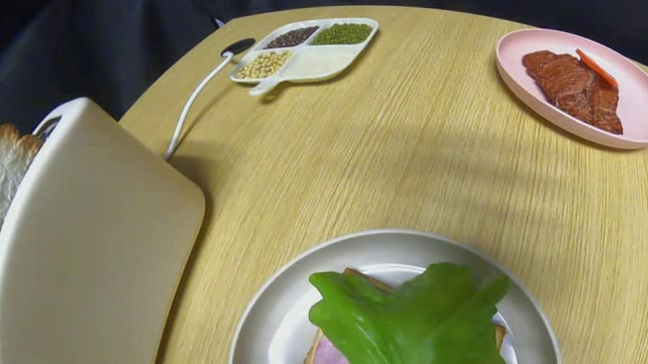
estimated depth of the white plate near (262, 342) = 19.4 cm
the lettuce leaf near (412, 336) camera depth = 12.7 cm
the spot at pixel (420, 320) observed depth = 13.2 cm
